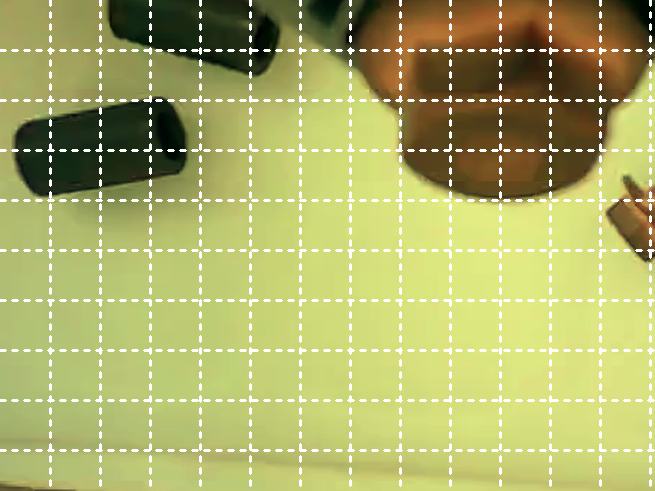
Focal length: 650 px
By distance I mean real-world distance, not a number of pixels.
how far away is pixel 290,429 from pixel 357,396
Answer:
About 3.4 cm.
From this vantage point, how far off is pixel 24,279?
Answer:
About 27.7 cm.
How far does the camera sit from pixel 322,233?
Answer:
About 30.2 cm.
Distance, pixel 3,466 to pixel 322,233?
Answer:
About 16.6 cm.
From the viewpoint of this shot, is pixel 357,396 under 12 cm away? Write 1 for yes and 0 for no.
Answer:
0
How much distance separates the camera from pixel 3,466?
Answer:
About 27.7 cm.
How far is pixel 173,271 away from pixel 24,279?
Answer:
About 6.1 cm.
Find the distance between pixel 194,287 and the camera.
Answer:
About 29.2 cm.
